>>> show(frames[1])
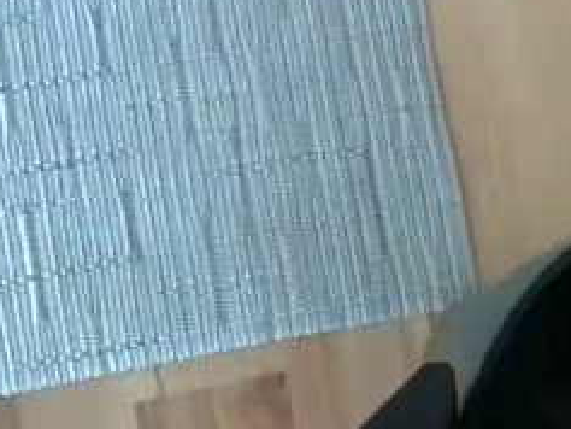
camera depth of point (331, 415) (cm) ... 22.6
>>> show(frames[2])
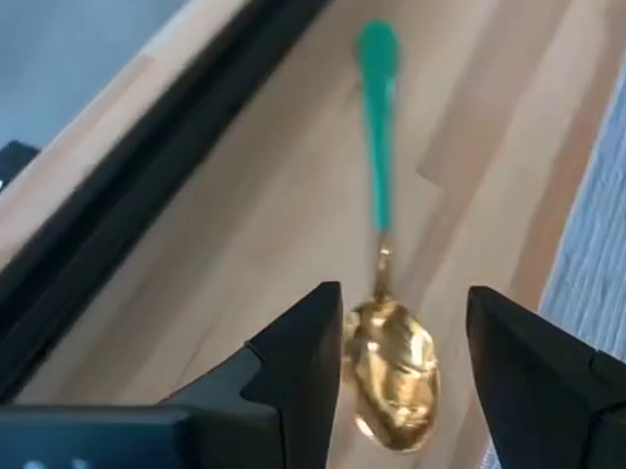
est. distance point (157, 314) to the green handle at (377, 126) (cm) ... 10.6
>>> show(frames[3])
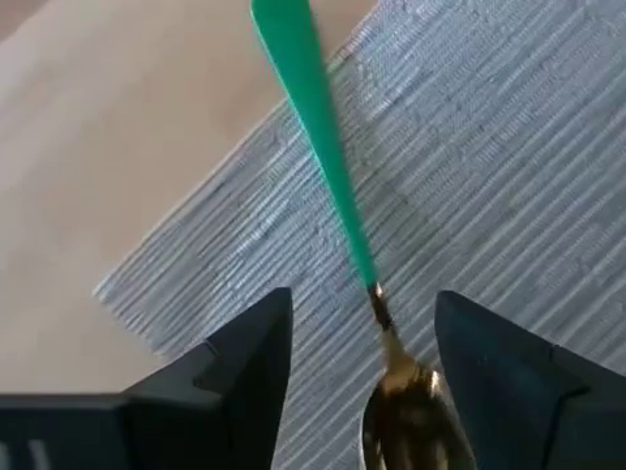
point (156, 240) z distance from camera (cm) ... 13.4
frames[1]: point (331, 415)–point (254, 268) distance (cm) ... 4.8
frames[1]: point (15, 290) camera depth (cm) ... 23.7
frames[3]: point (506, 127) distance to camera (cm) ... 12.1
